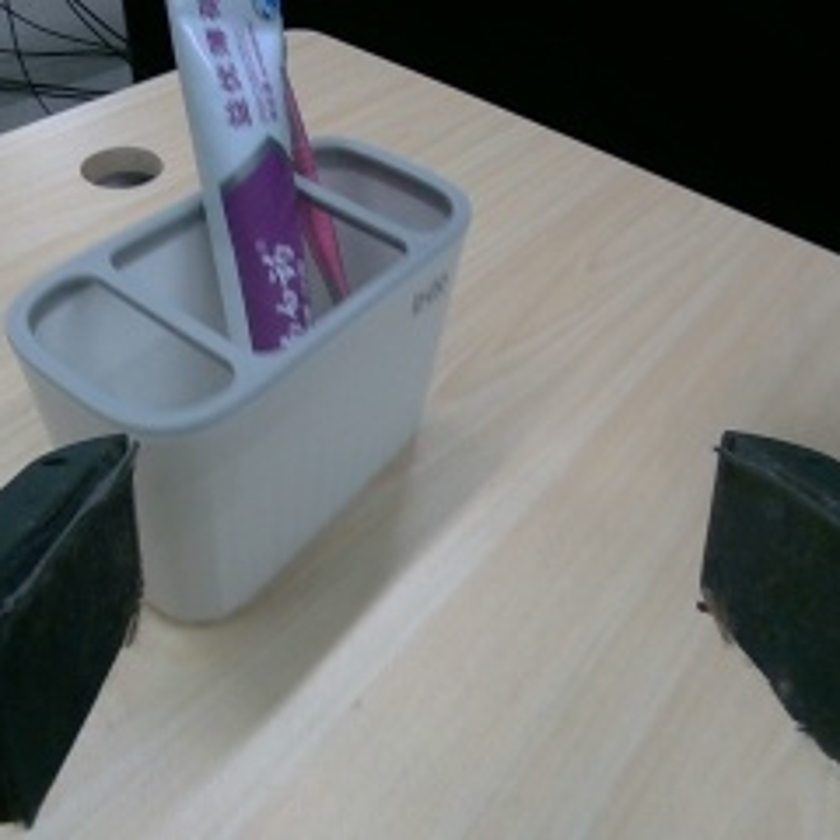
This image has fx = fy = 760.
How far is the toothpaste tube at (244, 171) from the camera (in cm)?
24.2
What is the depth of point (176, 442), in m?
0.189
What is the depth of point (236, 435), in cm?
20.0
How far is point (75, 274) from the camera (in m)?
0.220
